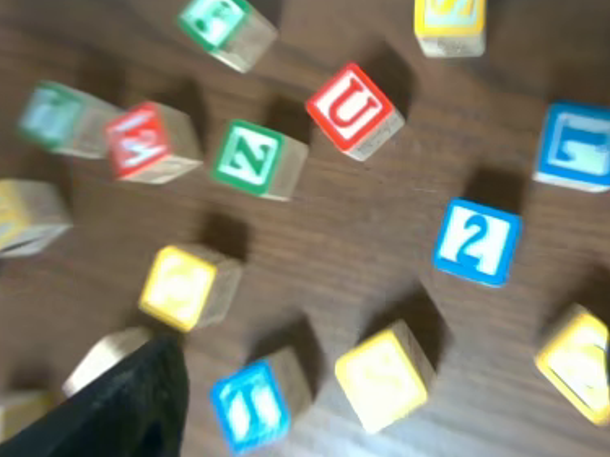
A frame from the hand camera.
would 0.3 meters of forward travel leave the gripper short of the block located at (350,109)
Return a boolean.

false

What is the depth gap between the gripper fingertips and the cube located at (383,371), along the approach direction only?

around 0.093 meters

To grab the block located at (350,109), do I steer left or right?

left

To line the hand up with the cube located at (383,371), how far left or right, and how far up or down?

0.001 meters right, 0.094 meters down

